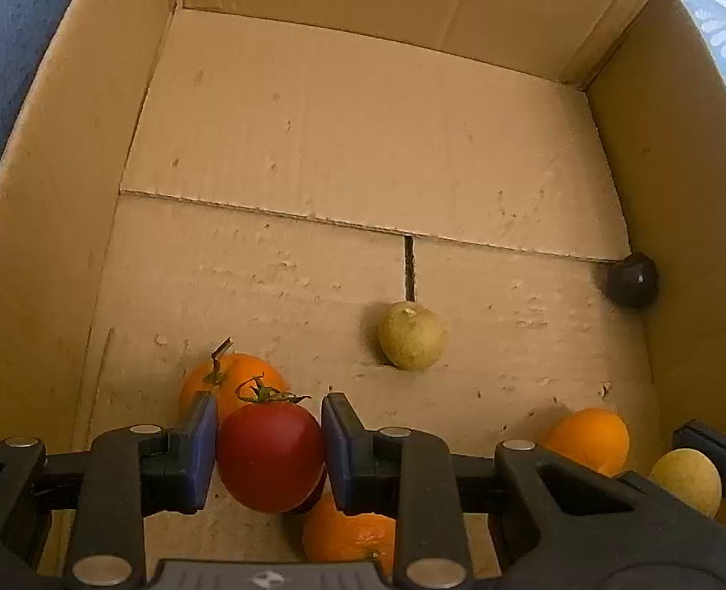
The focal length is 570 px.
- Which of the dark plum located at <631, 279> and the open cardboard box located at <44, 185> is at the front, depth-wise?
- the open cardboard box
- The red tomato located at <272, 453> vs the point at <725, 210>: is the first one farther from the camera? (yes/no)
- no
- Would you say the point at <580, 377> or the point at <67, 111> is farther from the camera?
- the point at <580, 377>
